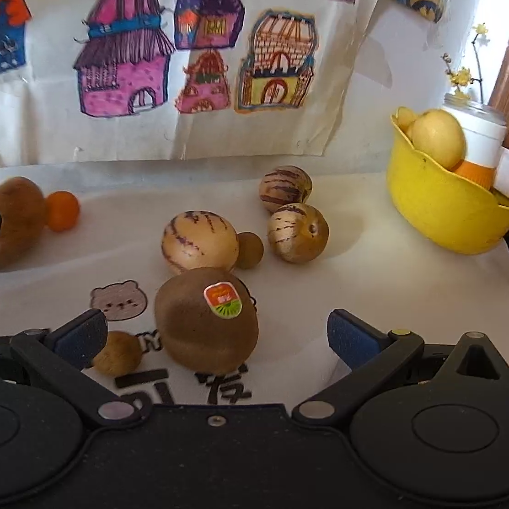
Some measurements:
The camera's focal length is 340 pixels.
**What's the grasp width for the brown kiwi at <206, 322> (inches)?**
About 2.1 in across.

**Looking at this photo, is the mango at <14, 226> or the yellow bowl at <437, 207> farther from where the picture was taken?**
The yellow bowl is deeper.

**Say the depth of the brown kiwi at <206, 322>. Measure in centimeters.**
I'd say 16.9 cm.

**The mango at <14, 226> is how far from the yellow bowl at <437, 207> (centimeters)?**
The distance is about 36.8 cm.

